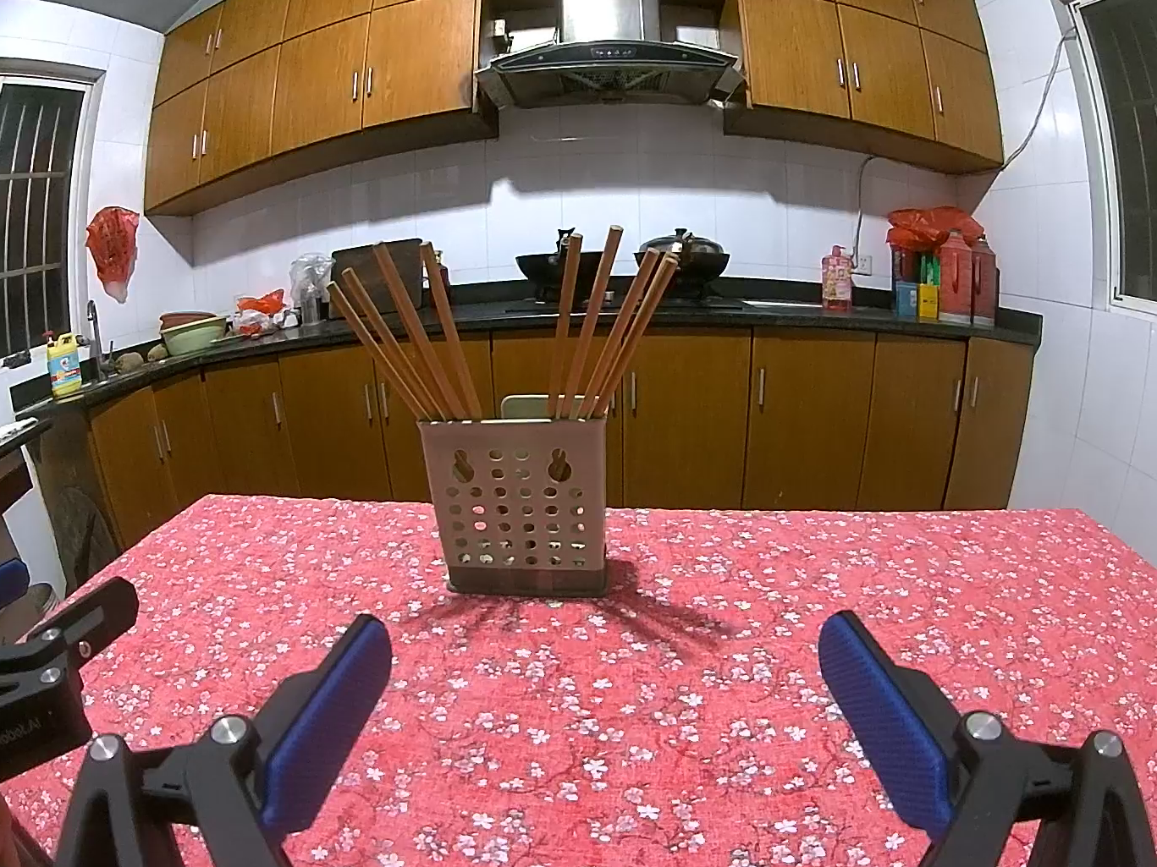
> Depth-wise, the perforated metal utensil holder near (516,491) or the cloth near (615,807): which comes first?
cloth
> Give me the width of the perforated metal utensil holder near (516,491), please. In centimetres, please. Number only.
12.6
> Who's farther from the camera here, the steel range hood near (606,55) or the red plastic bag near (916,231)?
red plastic bag
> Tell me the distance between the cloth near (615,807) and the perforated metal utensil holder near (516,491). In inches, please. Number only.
8.7
